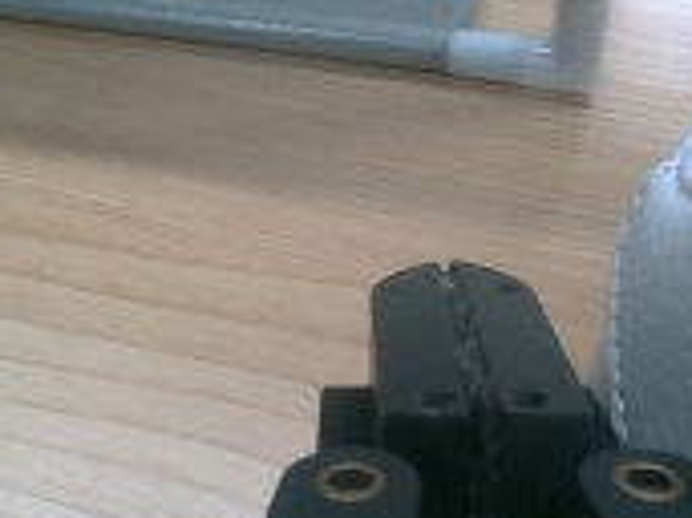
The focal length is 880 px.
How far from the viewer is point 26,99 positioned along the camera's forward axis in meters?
0.23

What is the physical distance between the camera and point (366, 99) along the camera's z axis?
0.715 feet

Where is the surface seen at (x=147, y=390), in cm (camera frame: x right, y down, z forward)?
(-3.9, 2.6, 17.4)

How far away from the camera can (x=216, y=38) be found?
0.23 metres

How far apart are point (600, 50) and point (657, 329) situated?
0.437ft

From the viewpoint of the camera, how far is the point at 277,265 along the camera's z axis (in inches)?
7.46

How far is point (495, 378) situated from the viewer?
85mm

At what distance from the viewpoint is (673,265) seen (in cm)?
8.1

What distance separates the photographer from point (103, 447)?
0.17 m

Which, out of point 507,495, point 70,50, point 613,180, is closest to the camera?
point 507,495

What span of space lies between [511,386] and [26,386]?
4.85 inches

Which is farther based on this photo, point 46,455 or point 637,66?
point 637,66

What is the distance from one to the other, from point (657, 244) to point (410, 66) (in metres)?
0.15

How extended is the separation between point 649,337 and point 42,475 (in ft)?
0.40

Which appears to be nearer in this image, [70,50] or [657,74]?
[657,74]

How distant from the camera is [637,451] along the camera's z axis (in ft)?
0.24

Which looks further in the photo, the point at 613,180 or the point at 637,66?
the point at 637,66

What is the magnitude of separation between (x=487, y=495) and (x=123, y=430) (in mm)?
106

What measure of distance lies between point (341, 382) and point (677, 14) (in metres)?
0.13

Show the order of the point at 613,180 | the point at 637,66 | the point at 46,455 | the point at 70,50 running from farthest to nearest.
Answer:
the point at 70,50
the point at 637,66
the point at 613,180
the point at 46,455

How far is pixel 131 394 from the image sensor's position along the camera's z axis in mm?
174

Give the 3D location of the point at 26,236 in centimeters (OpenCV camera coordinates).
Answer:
(-7.2, -0.5, 20.2)

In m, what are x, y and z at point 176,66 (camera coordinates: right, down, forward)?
(-0.044, -0.050, 0.232)
